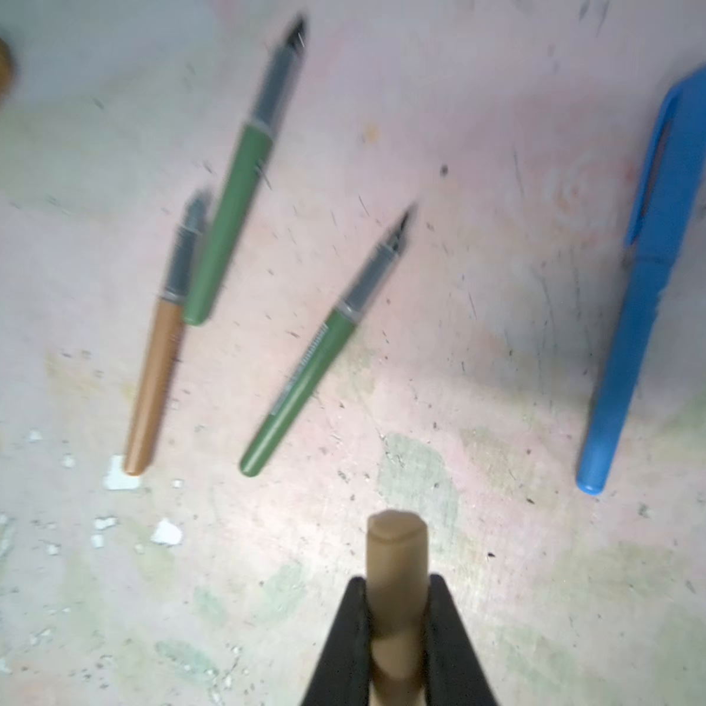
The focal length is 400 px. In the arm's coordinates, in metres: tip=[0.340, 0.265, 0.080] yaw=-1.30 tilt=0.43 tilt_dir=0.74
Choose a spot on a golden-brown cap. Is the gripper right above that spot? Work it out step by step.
Golden-brown cap: pixel (396, 549)
Where the gripper would land: (389, 592)
Offset right in the picture ≈ 0.003 m
Offset up in the picture ≈ 0.016 m
Picture right, in the arm's axes = (cos(yaw), sin(yaw)) = (cos(-1.30), sin(-1.30)) = (0.267, -0.964)
Picture up, in the arm's axes = (-sin(yaw), cos(yaw)) = (0.964, 0.267)
Move = offset right × picture right + offset up × picture up = 0.003 × (0.267, -0.964) + 0.016 × (0.964, 0.267) = (0.016, 0.001) m
Goal = tip + move = (0.340, 0.265) + (0.016, 0.001) = (0.356, 0.266) m
Distance to move = √(0.016² + 0.001²) = 0.016 m
Lined up (within 0.02 m)? 0.016 < 0.02, so yes
